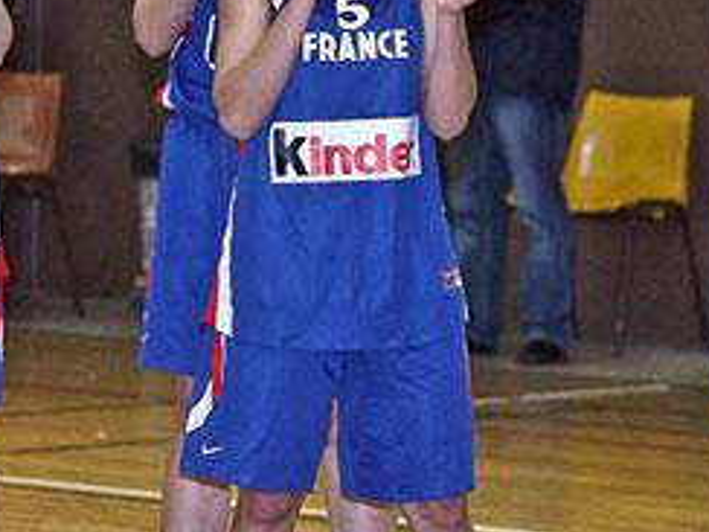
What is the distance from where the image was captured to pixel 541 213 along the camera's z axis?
93.1 ft

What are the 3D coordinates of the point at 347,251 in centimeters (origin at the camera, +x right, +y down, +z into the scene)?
(-1, -3, 1257)

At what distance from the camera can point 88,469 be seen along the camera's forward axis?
2178 cm

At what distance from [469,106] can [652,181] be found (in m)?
16.8

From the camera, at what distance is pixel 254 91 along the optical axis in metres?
12.5

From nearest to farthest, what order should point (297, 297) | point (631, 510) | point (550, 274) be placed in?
point (297, 297)
point (631, 510)
point (550, 274)

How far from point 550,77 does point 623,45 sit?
6.10 feet

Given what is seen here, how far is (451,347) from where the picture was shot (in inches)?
499

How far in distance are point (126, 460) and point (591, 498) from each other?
173 centimetres

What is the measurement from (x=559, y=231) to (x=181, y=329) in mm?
14412

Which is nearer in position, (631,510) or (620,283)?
(631,510)

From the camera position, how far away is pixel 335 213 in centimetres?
1262

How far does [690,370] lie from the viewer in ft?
93.5

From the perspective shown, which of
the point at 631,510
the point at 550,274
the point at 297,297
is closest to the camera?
the point at 297,297

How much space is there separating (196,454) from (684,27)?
17455 mm

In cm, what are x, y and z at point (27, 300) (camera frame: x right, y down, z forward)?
(-149, 16, 3212)

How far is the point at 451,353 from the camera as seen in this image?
12.7 metres

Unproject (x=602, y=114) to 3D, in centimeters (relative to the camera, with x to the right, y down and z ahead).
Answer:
(106, -64, 3000)

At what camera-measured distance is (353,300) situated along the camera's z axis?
1253 centimetres

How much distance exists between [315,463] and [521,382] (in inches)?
578

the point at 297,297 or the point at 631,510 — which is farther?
the point at 631,510

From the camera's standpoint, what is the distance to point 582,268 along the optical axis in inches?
1198

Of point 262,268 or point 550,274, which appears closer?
point 262,268
